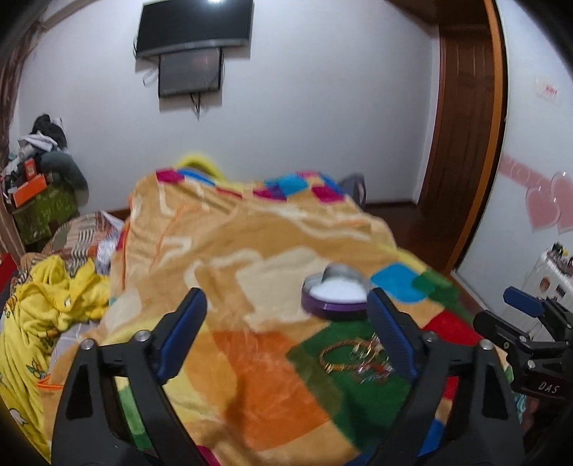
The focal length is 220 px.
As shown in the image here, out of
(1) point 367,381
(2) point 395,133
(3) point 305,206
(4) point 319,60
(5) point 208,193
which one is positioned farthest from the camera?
(2) point 395,133

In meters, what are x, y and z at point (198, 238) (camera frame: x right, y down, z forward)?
(-0.181, 0.015, 0.425)

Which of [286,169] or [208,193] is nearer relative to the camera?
[208,193]

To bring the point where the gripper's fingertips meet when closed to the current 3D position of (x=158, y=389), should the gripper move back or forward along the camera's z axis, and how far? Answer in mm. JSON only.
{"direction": "back", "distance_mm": 87}

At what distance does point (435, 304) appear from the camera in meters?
0.282

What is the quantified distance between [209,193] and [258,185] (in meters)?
0.274

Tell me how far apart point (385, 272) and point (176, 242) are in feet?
1.475

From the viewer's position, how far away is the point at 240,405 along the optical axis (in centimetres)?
14.4

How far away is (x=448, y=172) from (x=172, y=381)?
2.195m

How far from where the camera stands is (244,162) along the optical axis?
1.421 m

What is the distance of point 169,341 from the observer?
0.216 feet

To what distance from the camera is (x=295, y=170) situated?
155.8 cm

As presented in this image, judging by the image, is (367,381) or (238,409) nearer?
(238,409)

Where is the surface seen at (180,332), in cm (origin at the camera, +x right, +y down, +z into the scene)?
(-4.3, 4.1, 7.4)

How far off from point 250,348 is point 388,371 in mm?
163

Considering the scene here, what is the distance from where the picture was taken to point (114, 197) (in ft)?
4.012

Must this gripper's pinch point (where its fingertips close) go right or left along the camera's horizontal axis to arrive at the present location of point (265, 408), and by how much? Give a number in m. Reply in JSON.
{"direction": "left", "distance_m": 0.018}

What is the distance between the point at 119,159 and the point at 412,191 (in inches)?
102.56

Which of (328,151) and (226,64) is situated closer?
(226,64)

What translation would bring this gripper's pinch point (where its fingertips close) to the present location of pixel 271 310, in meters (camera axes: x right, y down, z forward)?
(-0.020, 0.074, 0.159)

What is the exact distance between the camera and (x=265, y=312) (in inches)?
11.18

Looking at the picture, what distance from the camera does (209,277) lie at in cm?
32.3

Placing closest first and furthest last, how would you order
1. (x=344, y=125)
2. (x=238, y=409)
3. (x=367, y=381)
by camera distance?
1. (x=238, y=409)
2. (x=367, y=381)
3. (x=344, y=125)

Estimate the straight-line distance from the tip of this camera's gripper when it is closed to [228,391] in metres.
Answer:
0.122

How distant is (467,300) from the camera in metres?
0.905

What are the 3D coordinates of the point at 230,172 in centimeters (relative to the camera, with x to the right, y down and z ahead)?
(-38.2, -39.7, 143.0)

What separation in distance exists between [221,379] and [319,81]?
1.613 metres
